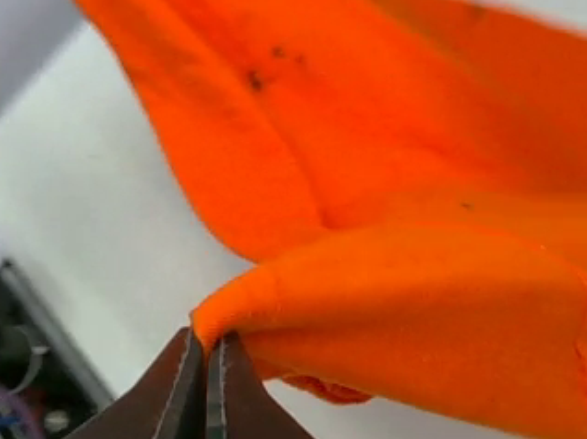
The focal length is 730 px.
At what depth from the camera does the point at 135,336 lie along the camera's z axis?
63.5cm

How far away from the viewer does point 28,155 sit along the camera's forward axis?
0.782 m

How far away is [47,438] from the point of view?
60.7 centimetres

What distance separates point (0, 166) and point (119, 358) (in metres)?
0.299

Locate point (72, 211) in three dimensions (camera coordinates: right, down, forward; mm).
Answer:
(-225, -8, 724)

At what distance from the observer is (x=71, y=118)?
0.781m

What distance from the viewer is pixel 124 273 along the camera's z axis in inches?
26.29

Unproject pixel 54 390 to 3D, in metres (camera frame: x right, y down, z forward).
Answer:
(-0.213, 0.152, 0.622)

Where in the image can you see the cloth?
[423,233]

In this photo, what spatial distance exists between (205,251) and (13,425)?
0.235 m

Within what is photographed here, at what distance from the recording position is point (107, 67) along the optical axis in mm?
793

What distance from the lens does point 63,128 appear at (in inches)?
30.69

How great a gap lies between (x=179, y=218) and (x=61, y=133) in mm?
202

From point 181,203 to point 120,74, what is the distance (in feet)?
0.628

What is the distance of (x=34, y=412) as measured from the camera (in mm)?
617
